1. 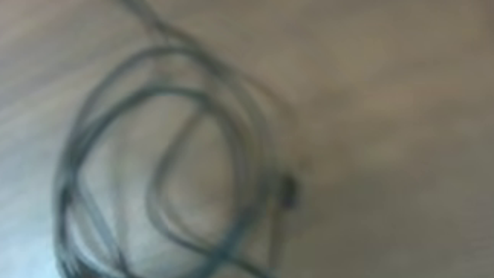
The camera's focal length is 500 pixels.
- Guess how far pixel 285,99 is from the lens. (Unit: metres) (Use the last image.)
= 0.327
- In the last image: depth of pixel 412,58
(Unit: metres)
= 0.306
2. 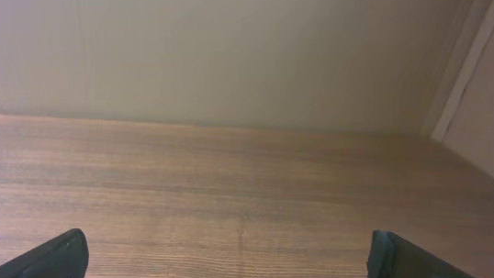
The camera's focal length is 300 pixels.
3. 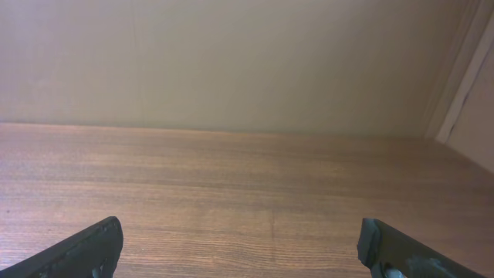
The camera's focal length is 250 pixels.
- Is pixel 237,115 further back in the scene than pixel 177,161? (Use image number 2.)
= Yes.
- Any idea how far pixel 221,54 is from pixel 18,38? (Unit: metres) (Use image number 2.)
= 0.381
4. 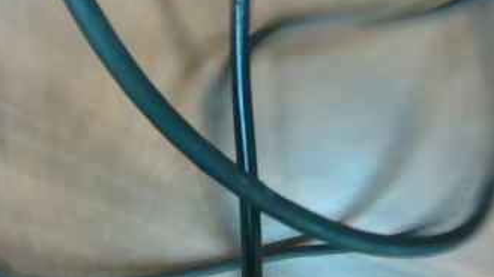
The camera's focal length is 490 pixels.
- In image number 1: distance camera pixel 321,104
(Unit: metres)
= 0.318
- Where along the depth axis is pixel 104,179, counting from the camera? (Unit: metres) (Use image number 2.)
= 0.424
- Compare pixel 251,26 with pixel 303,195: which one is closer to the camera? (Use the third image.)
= pixel 303,195
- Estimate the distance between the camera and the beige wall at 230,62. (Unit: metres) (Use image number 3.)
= 0.575
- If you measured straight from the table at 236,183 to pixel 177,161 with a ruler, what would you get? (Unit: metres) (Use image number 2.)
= 0.110
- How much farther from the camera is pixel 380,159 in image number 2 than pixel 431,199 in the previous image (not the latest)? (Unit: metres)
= 0.152
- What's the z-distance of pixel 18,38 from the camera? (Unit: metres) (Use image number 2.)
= 0.528
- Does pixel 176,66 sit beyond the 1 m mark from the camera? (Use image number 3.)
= No.
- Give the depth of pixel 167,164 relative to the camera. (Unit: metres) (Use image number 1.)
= 0.344
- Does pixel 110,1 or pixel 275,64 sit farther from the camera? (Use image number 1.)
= pixel 110,1
